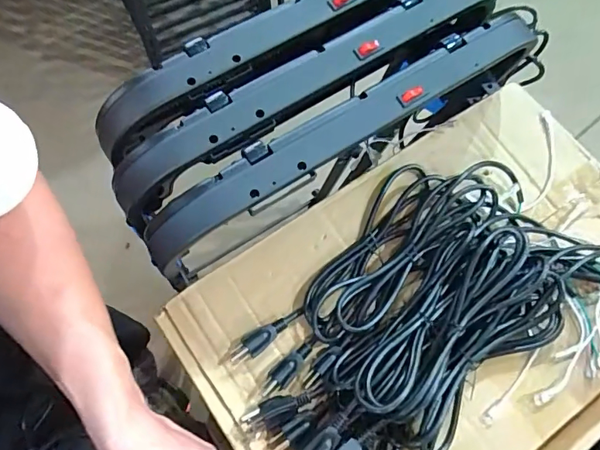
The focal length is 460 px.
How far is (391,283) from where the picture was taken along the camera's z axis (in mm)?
513

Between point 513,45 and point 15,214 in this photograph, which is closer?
point 15,214

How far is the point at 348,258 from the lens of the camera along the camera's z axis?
20.86 inches

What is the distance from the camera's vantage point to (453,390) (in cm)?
45.8

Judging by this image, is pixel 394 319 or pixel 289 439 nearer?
pixel 289 439

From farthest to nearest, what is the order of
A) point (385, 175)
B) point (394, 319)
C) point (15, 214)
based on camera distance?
1. point (385, 175)
2. point (394, 319)
3. point (15, 214)

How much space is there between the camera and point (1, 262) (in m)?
0.38

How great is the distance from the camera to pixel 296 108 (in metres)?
0.45

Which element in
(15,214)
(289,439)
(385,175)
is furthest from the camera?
(385,175)

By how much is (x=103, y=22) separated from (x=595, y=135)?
1.85m

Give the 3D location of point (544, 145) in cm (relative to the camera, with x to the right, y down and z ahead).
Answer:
(30.3, -9.9, 58.8)

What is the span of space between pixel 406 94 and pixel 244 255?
243 mm

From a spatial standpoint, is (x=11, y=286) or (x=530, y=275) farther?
(x=530, y=275)

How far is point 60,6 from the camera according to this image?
180.8cm

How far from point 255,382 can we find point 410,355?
0.16 metres

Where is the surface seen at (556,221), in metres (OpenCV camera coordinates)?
(0.306, -0.004, 0.567)

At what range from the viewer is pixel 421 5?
1.589 feet

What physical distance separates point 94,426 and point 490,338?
0.38 meters

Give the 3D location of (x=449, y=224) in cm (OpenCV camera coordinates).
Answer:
(17.1, -0.1, 54.1)

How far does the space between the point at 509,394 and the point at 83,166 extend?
4.579 ft

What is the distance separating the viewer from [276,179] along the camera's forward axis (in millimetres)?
409

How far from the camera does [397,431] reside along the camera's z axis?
1.494ft

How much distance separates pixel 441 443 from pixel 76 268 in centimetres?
37.7
